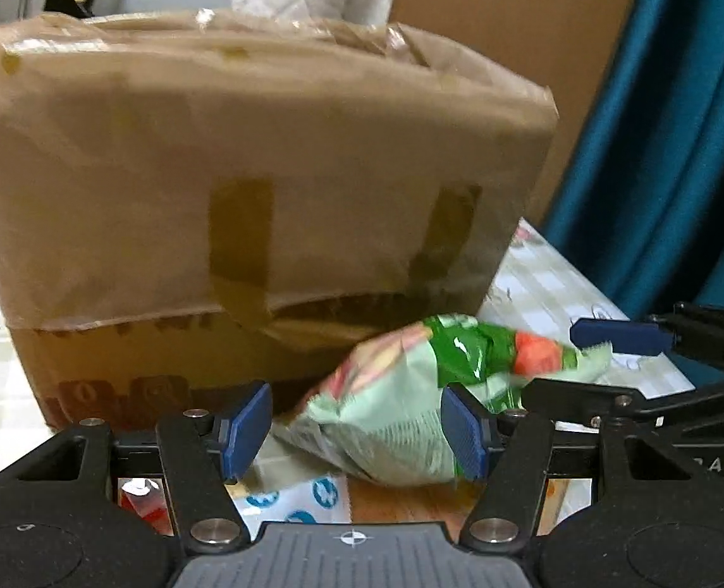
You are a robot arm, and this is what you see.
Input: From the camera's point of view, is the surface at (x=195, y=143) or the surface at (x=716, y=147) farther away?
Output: The surface at (x=716, y=147).
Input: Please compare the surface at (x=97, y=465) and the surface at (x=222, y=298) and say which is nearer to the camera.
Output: The surface at (x=97, y=465).
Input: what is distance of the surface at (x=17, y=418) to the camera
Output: 243 mm.
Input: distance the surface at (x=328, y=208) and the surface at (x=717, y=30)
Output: 617 mm.
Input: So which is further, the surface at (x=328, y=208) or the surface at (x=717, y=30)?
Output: The surface at (x=717, y=30).
